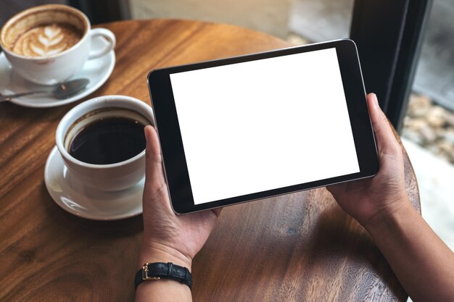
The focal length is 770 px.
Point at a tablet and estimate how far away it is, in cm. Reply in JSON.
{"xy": [263, 124], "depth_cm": 74.5}
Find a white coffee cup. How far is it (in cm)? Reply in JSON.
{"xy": [101, 171], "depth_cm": 76.3}
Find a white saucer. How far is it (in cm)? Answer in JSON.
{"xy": [88, 195], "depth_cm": 81.2}
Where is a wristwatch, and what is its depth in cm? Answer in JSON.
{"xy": [163, 273], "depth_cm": 72.1}
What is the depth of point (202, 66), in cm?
73.7
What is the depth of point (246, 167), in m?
0.744
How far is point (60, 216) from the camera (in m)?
0.810
